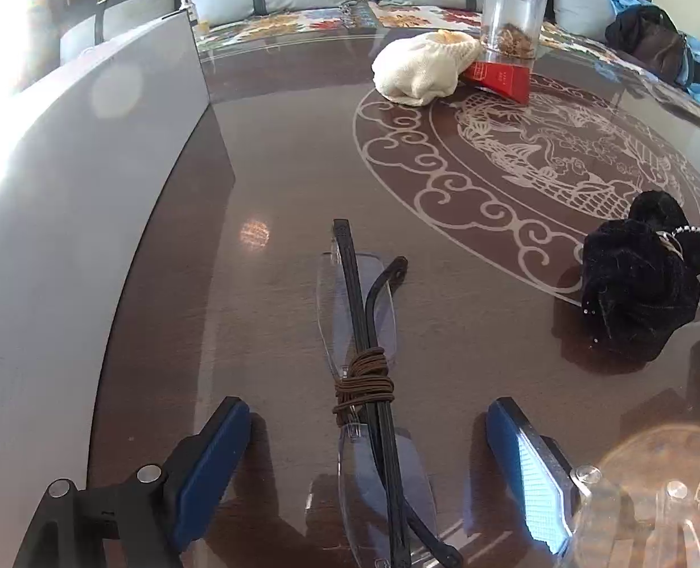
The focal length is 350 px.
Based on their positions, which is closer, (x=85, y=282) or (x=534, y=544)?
(x=534, y=544)

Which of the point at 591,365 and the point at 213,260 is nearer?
the point at 591,365

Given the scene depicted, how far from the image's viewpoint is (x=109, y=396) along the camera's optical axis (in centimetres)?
12.6

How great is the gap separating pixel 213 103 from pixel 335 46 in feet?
0.60

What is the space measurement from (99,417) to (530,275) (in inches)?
8.27

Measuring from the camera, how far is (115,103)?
14.6cm

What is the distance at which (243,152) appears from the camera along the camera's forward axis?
22.3cm

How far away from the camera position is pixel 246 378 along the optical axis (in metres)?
0.13

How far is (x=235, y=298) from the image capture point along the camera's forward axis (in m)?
0.15

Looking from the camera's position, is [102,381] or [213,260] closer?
[102,381]

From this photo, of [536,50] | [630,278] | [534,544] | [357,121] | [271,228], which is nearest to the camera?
[534,544]

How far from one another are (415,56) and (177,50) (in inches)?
7.36

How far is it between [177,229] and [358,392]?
144 mm

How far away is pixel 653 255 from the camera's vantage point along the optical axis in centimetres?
11.3

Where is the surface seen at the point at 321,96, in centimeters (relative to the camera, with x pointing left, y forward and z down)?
(2.6, 26.8, -16.0)

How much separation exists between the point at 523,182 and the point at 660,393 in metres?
0.14

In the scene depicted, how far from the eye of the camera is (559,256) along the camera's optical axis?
157mm

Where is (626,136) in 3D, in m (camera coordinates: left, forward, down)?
(-0.269, 0.244, -0.153)

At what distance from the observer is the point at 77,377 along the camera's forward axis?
0.11 meters

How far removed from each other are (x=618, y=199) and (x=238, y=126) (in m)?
0.28

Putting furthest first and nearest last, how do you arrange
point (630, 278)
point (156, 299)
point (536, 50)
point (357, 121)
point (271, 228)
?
point (536, 50) → point (357, 121) → point (271, 228) → point (156, 299) → point (630, 278)

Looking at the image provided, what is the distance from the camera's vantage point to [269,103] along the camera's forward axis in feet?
0.88

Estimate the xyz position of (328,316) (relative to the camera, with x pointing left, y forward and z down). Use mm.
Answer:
(9, 144, 13)
